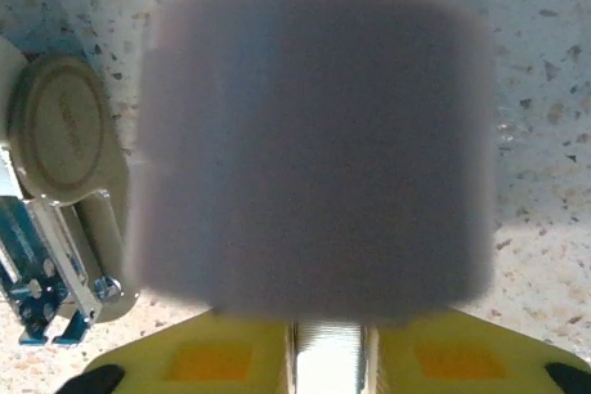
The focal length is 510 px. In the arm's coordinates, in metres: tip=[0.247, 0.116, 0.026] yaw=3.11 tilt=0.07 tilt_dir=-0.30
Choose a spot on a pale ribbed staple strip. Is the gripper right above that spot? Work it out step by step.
Pale ribbed staple strip: pixel (328, 365)
Spot straight below the gripper: (331, 312)
Offset right in the picture ≈ 0.000 m
Offset up in the picture ≈ -0.008 m
Picture right, in the arm's axes = (cos(yaw), sin(yaw)) = (cos(3.11), sin(3.11)) = (-1.000, 0.032)
Picture up, in the arm's axes = (-sin(yaw), cos(yaw)) = (-0.032, -1.000)
Move = offset right · picture right + offset up · picture up = 0.000 · (-1.000, 0.032) + (-0.008) · (-0.032, -1.000) = (0.000, 0.008) m
New position = tip + move = (0.247, 0.116) + (0.000, 0.008) = (0.247, 0.124) m
Length of the move = √(0.000² + 0.008²) = 0.008 m
Lined up (within 0.02 m)? 0.008 < 0.02, so yes
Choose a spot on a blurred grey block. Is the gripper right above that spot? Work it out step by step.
Blurred grey block: pixel (309, 146)
Spot straight below the gripper: (331, 312)
Offset right in the picture ≈ -0.001 m
Offset up in the picture ≈ 0.042 m
Picture right, in the arm's axes = (cos(yaw), sin(yaw)) = (cos(3.11), sin(3.11)) = (-1.000, 0.032)
Picture up, in the arm's axes = (-sin(yaw), cos(yaw)) = (-0.032, -1.000)
Move = offset right · picture right + offset up · picture up = -0.001 · (-1.000, 0.032) + 0.042 · (-0.032, -1.000) = (0.000, -0.042) m
New position = tip + move = (0.247, 0.116) + (0.000, -0.042) = (0.247, 0.074) m
Length of the move = √(0.000² + (-0.042)²) = 0.042 m
Lined up (within 0.02 m)? 0.042 ≥ 0.02, so no
